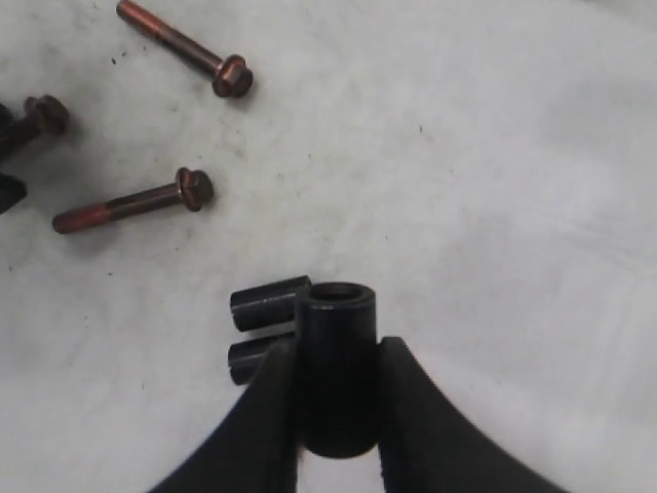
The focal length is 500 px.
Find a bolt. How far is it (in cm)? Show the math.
Location: (190, 190)
Opposite edges: (68, 210), (212, 185)
Size in pixels = sqrt((212 - 68)**2 + (210 - 185)**2) = 146 px
Physical size ~ 6.7 cm
Depth = focal length * physical size / size in pixels = 500 * 6.7 / 146 = 22.9 cm
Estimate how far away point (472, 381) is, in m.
0.214
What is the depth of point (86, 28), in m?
0.244
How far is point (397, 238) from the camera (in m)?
0.222
